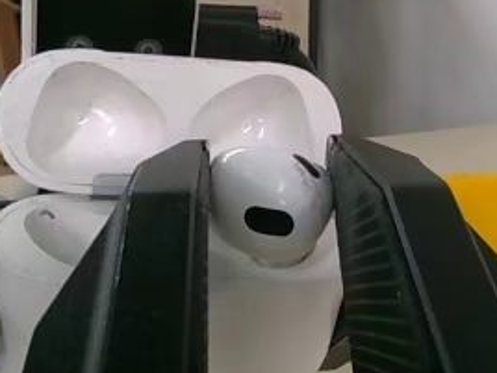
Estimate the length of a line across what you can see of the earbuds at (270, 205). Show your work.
Actual span: about 1.6 cm
Edge pixels: (270, 147), (270, 266)
Span in the image = 266 - 147 = 119 px
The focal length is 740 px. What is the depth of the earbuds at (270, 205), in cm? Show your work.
Distance from the camera = focal length * actual span / span in the image = 740 * 1.6 / 119 = 9.9 cm
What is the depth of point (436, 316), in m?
0.063
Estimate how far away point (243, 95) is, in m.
0.135
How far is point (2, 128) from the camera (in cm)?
12.2
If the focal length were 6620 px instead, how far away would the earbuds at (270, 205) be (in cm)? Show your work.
Distance from the camera = focal length * actual span / span in the image = 6620 * 1.6 / 119 = 89.0 cm
